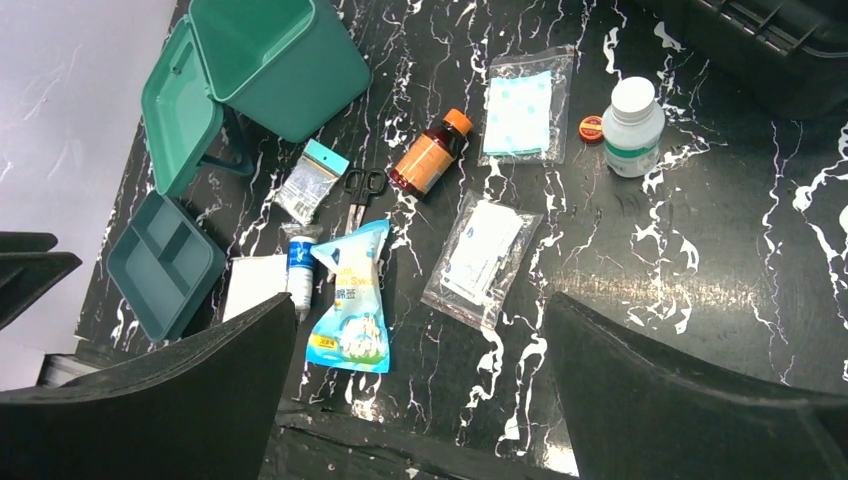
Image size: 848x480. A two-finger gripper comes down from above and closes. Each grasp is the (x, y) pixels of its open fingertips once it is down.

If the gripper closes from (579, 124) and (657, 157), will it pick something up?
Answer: No

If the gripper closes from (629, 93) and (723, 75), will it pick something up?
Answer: No

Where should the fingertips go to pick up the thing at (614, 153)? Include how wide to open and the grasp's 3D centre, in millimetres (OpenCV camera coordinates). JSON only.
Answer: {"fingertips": [[589, 127], [678, 115]], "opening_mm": 63, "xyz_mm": [162, -96, 336]}

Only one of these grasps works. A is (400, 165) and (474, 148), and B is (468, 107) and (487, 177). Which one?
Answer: A

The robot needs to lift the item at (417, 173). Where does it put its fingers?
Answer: [[382, 186], [450, 198]]

